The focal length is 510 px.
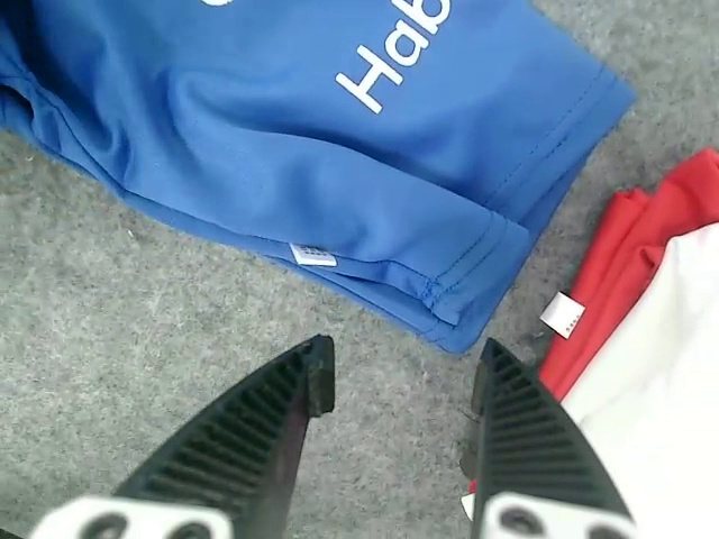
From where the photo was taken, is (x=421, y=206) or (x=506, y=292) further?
(x=506, y=292)

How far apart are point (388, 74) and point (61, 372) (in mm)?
184

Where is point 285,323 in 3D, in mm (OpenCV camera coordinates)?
(-37, 24, 220)

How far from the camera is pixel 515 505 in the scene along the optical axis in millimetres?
75

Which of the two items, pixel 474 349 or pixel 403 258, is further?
pixel 474 349

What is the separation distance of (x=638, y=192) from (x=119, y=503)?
205mm

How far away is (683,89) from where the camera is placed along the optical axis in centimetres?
20.6

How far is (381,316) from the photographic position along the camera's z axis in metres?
0.222

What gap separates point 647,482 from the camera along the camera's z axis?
0.557 feet

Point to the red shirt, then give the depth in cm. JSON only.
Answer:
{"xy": [630, 257], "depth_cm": 19.9}

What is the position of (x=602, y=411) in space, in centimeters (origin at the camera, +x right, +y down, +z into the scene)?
(8.3, 5.1, 18.2)

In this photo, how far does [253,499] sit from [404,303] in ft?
0.436

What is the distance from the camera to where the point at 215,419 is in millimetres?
96

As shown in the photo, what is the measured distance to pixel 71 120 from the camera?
0.564ft

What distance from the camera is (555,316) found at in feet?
0.697

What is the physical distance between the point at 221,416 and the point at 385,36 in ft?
0.471

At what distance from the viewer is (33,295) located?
20.8cm

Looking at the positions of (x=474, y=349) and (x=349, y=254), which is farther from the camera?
(x=474, y=349)
